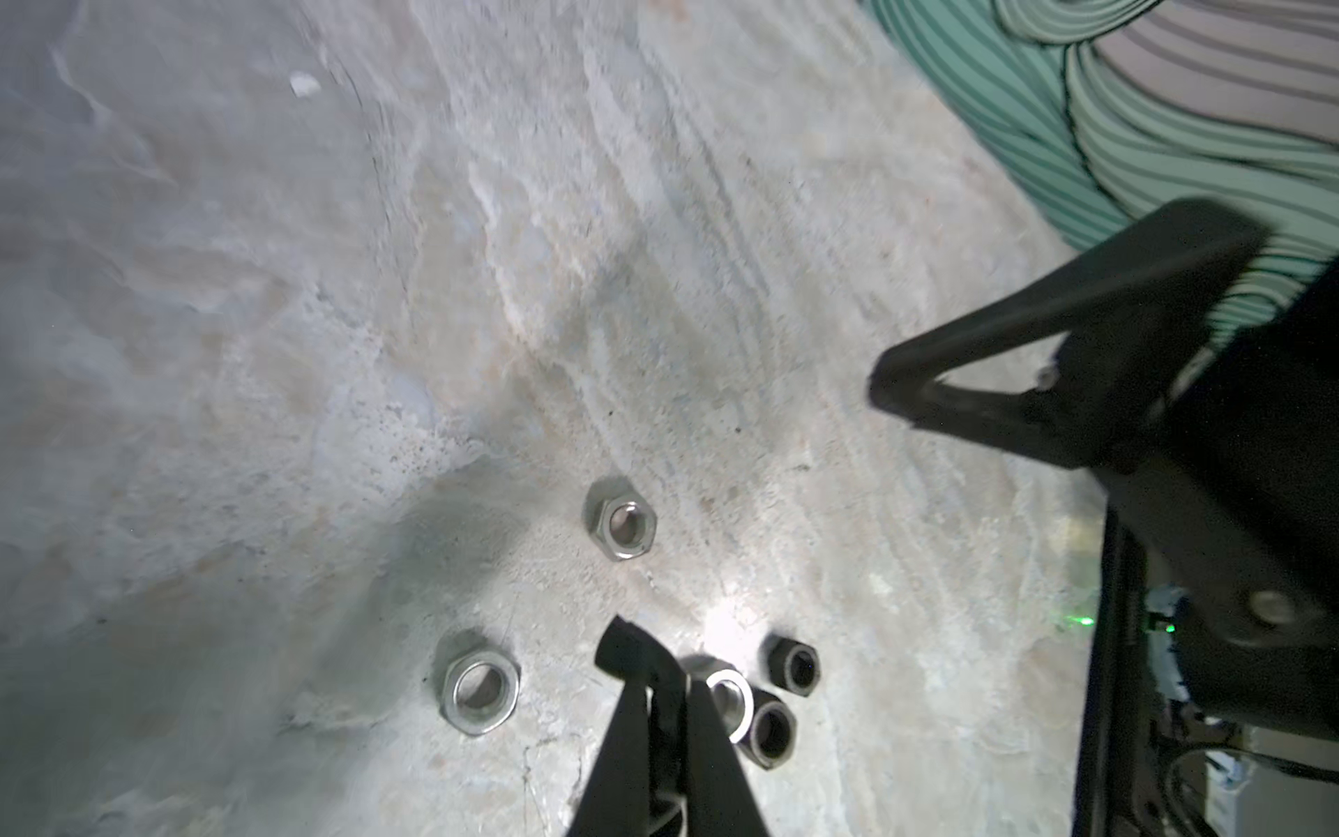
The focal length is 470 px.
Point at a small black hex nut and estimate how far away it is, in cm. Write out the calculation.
Position in the image: (792, 658)
Edges: (767, 655), (820, 677)
Apparent size = sqrt((820 - 767)^2 + (677 - 655)^2) = 57 px
Real size: about 2.3 cm
Distance = focal length * real size / apparent size = 470 * 2.3 / 57 = 19.0 cm
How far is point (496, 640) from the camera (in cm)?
15.3
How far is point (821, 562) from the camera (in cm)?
21.1
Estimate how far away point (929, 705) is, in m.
0.218
